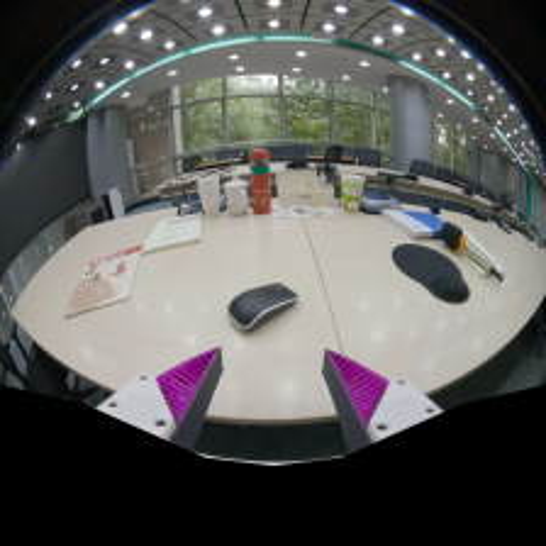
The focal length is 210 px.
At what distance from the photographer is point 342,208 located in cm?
76.4

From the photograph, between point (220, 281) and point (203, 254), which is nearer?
point (220, 281)

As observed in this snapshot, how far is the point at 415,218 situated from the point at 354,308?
551 millimetres

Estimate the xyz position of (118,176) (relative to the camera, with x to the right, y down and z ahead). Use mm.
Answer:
(-3666, -2260, 3616)

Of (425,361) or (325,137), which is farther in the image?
(325,137)

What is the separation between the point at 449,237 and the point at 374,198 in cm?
36.1

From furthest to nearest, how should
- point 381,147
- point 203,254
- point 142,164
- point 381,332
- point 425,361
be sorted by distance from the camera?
point 381,147 → point 142,164 → point 203,254 → point 381,332 → point 425,361

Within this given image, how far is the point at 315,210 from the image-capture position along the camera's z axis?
28.69 inches

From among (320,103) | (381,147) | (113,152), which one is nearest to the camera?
(113,152)

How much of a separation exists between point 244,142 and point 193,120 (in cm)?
153.6

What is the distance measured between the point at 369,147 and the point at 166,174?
5.467 m

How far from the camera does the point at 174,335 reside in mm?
287

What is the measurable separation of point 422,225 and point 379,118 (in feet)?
19.524

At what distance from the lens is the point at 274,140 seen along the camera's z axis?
4628 millimetres

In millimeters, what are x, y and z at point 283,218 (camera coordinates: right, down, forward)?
(34, -175, 673)

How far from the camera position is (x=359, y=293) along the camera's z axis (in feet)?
1.155

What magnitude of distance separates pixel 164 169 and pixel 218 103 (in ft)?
7.207

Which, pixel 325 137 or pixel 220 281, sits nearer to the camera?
pixel 220 281

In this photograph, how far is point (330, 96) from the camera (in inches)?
153.22

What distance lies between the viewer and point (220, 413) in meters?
0.191

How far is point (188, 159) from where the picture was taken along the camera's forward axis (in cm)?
424.2

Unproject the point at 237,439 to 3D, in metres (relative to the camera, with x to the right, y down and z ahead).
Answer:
(-0.169, 0.793, 0.760)

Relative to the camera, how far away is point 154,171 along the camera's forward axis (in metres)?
4.508
